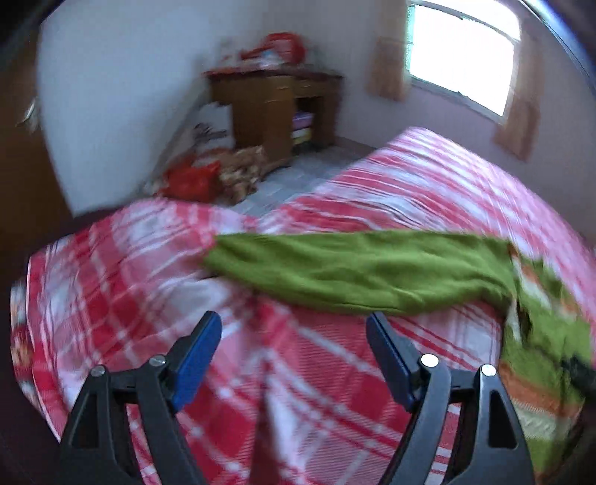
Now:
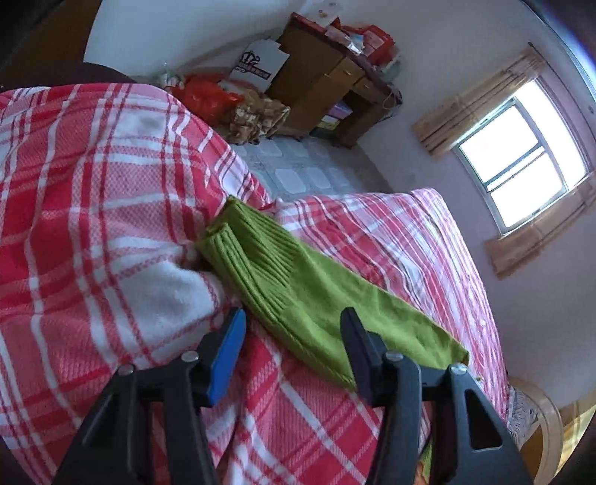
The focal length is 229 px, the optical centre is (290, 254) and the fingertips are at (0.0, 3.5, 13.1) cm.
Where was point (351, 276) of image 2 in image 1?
[329, 236]
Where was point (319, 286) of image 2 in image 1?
[300, 255]
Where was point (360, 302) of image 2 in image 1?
[344, 249]
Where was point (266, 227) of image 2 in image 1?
[246, 240]
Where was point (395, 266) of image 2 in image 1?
[378, 209]
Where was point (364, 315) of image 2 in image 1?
[351, 256]
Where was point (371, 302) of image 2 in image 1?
[356, 245]
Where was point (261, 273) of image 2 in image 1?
[252, 264]
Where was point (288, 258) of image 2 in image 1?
[270, 248]
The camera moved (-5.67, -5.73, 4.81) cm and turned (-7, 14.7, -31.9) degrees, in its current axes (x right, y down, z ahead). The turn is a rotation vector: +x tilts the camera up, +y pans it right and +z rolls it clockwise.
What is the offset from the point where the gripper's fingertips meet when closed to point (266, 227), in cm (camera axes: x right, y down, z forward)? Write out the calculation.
Same point in image 1: (246, 240)
Lens distortion: small
Without the rotation = (246, 240) rotated by (7, -14.7, 31.9) degrees = (206, 170)
Parallax in x = 206 − 266 = -60 px
Pixels from centre = 206 − 290 = -84 px
Depth = (focal length × move right − pixels from centre × move ahead) / parallax = (229 × (-5.67) − (-84) × 4.81) / (-60) = (-1298.43 − (-404.04)) / (-60) = -894.39 / (-60) = 14.9 cm
Right of the camera = (x − centre x) × depth / focal length = (266 − 290) × 14.9 / 229 = -1.6 cm
Down from the camera = (y − centre y) × depth / focal length = (227 − 254) × 14.9 / 229 = -1.8 cm
Offset = (right, down, depth) − fingertips = (-1.6, -1.8, 14.9) − (0.0, 3.5, 13.1) = (-1.6, -5.3, 1.8) cm
Between the fingers? no
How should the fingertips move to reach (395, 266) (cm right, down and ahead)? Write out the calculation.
Same point in image 1: (378, 209)
Lens distortion: small
Without the rotation = (378, 209) rotated by (7, -14.7, 31.9) degrees = (336, 220)
Parallax in x = 336 − 395 = -59 px
Pixels from centre = 336 − 290 = 46 px
Depth = (focal length × move right − pixels from centre × move ahead) / parallax = (229 × (-5.67) − 46 × 4.81) / (-59) = (-1298.43 − 221.26) / (-59) = -1519.69 / (-59) = 25.8 cm
Right of the camera ≈ 12.8 cm
Down from the camera ≈ 1.6 cm
Offset = (right, down, depth) − fingertips = (12.8, 1.6, 25.8) − (0.0, 3.5, 13.1) = (12.8, -1.9, 12.7) cm
Between the fingers? no
